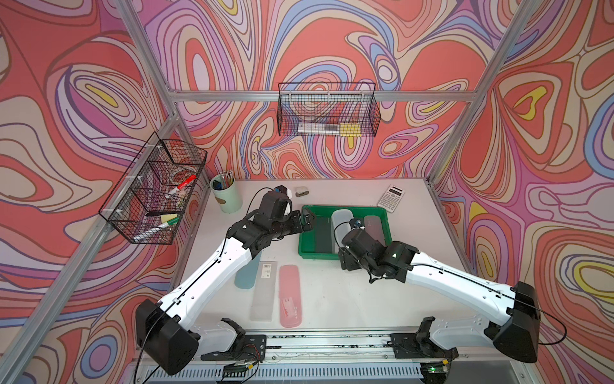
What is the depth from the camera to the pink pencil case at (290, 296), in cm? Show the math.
True size ≈ 22.3 cm
Edges: (290, 264), (290, 328)
Apparent size = 328 - 264 = 64 px
Focal length ≈ 230 px
Depth = focal length * true size / apparent size = 230 * 22.3 / 64 = 80.1 cm
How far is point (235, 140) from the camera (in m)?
1.095
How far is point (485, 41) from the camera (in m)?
0.792
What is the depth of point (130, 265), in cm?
74.3
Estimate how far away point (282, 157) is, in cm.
116.3
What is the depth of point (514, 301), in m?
0.417
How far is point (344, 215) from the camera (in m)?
0.827
